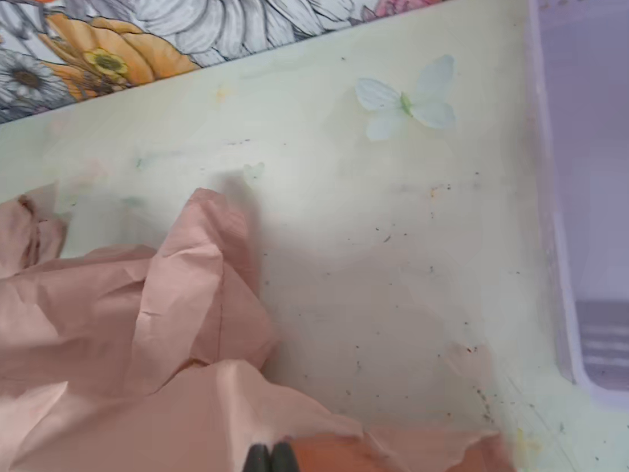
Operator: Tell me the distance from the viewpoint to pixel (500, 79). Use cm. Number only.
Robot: 40.6
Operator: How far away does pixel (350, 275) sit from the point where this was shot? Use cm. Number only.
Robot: 39.3
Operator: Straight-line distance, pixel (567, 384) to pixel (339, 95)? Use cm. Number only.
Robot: 34.1
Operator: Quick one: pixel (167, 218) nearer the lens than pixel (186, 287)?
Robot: no
